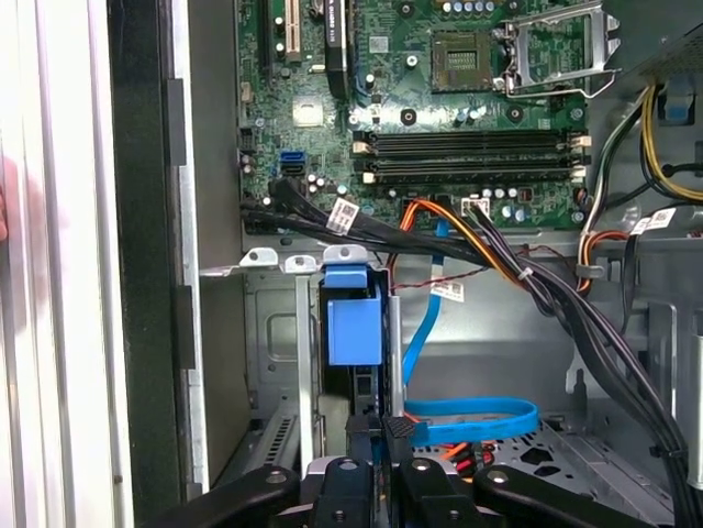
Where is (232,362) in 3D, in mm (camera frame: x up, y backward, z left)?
(-61, -284, 76)

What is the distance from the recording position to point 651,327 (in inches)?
10.27

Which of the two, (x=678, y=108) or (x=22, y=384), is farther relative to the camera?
(x=22, y=384)

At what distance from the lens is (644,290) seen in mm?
249

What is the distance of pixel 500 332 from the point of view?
331mm

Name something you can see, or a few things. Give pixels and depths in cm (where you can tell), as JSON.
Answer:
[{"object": "disk", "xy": [354, 331], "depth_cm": 17.4}, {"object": "blue cable", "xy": [475, 430]}]

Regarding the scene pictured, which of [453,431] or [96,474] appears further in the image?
[96,474]

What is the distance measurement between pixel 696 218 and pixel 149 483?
0.37m

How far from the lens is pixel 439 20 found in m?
0.30

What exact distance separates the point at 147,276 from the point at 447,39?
26.2 centimetres

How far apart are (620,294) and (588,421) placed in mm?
115

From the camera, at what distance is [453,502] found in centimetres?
9.5

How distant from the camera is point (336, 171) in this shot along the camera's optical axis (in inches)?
12.23

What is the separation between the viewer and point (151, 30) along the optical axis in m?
0.15

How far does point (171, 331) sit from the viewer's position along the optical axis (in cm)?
16.0

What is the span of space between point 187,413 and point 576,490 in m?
0.22

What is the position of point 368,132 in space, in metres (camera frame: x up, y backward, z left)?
(0.093, -0.297, -0.013)

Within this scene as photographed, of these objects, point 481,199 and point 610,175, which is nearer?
point 481,199
